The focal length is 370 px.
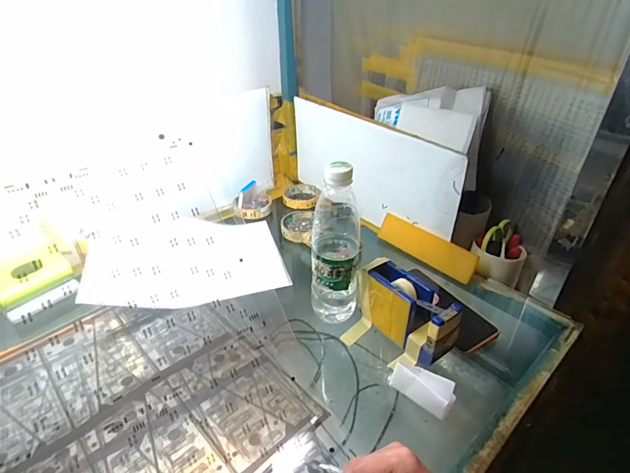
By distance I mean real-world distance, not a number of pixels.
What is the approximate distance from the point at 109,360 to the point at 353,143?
53.5 cm

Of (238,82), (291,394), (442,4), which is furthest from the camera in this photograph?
(238,82)

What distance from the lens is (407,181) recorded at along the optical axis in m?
0.652

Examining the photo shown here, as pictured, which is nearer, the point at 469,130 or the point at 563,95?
the point at 563,95

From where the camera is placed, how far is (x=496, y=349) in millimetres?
672

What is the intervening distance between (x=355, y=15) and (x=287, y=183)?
1.341 feet

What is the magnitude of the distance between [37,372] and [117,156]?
36.2 cm

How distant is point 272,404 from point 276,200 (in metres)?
0.594

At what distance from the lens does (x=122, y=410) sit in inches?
16.62

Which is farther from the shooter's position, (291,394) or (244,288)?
(244,288)

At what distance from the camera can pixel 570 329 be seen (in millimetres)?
521

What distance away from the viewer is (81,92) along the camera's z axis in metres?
0.673

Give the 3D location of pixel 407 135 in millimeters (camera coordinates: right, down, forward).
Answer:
(152, -165, 615)

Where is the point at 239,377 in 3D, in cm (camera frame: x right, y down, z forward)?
(-9.2, 17.2, 45.6)

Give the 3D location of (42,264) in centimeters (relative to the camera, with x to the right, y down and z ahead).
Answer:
(-41.7, 4.3, 57.1)

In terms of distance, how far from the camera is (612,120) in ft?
1.402

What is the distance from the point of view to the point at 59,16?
25.65 inches

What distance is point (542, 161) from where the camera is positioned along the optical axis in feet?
1.922

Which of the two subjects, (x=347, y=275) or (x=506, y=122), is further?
(x=506, y=122)

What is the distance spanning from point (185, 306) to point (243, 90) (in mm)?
467

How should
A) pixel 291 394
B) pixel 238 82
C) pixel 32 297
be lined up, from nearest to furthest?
pixel 291 394 < pixel 32 297 < pixel 238 82

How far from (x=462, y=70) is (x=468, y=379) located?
1.772 ft

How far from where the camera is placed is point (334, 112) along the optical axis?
72.9cm
